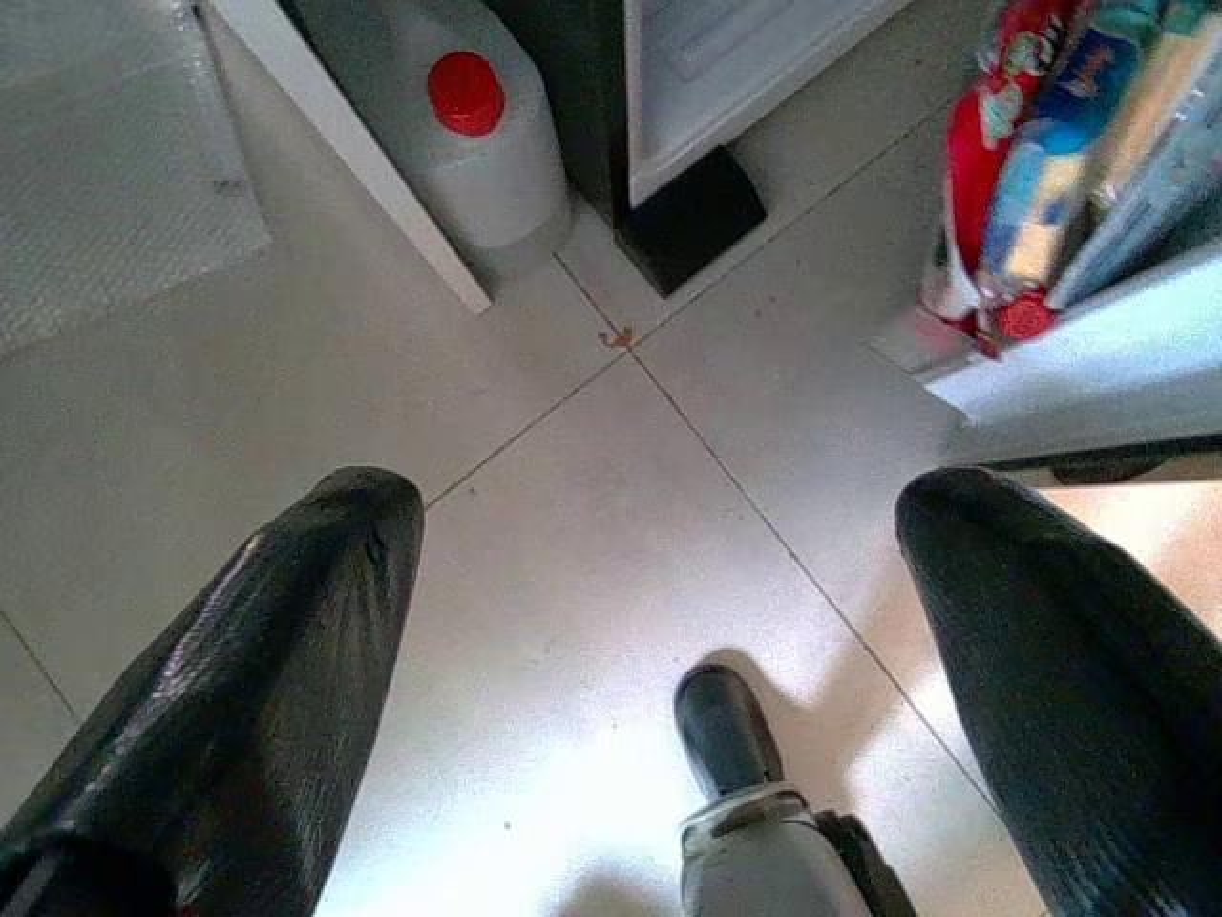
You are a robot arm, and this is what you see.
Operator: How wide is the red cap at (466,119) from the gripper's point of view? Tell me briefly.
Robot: A gripper closing on the red cap at (466,119) needs an opening of about 44mm.
